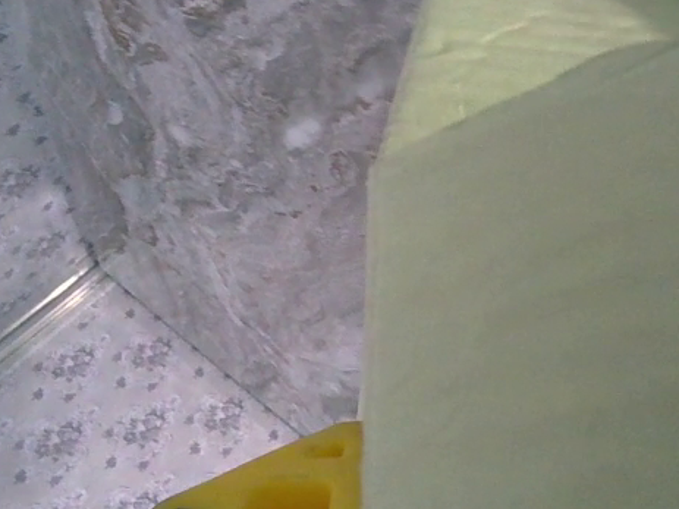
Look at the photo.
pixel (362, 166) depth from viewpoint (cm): 26.1
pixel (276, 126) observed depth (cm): 28.3
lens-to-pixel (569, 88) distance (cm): 14.7
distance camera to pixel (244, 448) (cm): 66.4
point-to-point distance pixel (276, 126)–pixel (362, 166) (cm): 5.3
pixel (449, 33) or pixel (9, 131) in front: pixel (449, 33)
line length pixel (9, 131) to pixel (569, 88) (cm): 50.0
